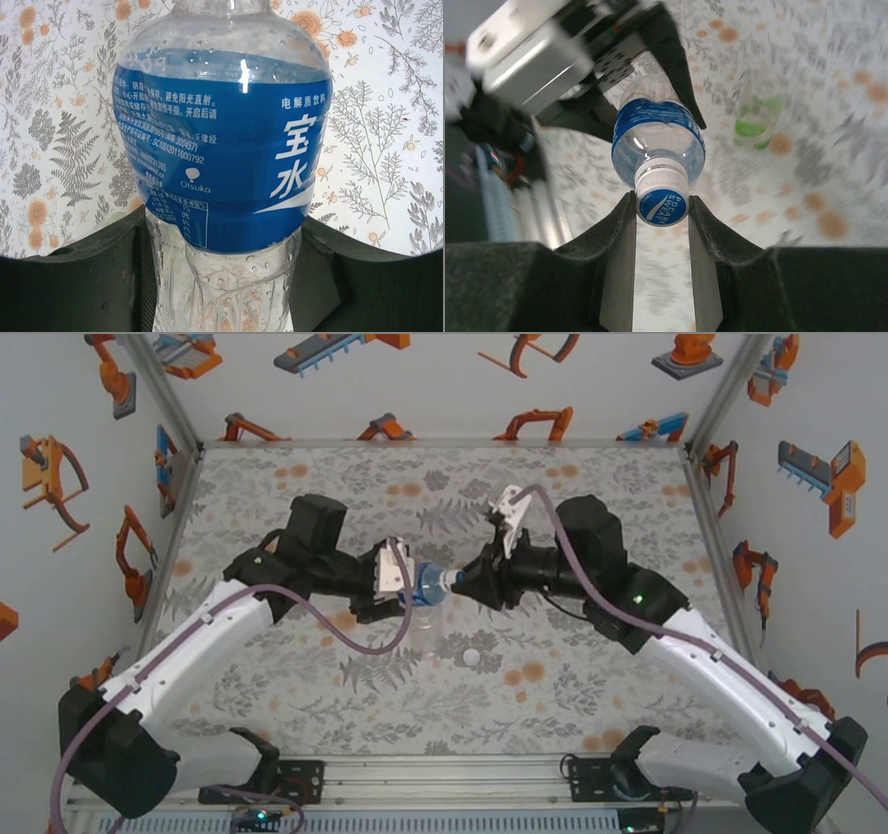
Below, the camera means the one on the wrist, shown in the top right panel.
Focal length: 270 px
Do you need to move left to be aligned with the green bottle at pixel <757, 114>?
no
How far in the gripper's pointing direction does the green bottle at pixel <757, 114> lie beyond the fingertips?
approx. 7.7 in
